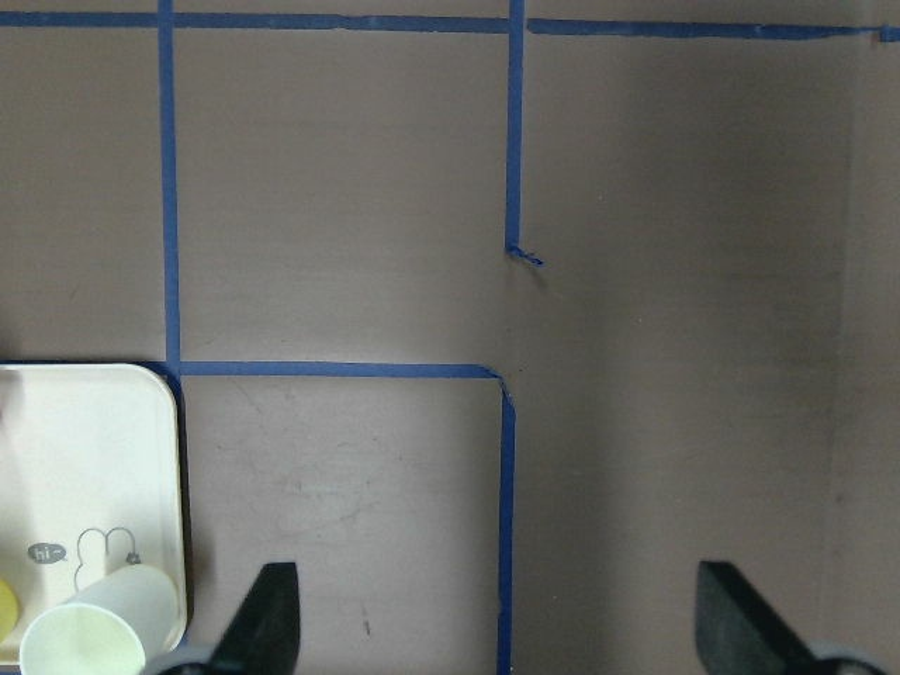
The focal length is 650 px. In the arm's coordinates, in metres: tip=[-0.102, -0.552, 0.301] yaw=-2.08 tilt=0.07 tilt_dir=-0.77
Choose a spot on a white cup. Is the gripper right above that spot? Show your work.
White cup: pixel (101, 646)
Going straight down, the gripper lands at: (466, 401)
Error right in the image ~ -0.264 m
Error up in the image ~ -0.168 m
Image right, in the arm's axes = (cos(yaw), sin(yaw)) = (cos(-2.08), sin(-2.08)) = (-0.487, -0.873)
Image up, in the arm's axes = (-sin(yaw), cos(yaw)) = (0.873, -0.487)
Move = error right * image right + error up * image up = -0.264 * (-0.487, -0.873) + (-0.168) * (0.873, -0.487) = (-0.018, 0.312) m
Target = tip + move = (-0.102, -0.552) + (-0.018, 0.312) = (-0.120, -0.240) m
Distance to move = sqrt((-0.018)**2 + 0.312**2) = 0.313 m
Lined up (within 0.02 m)? 0.313 >= 0.02, so no
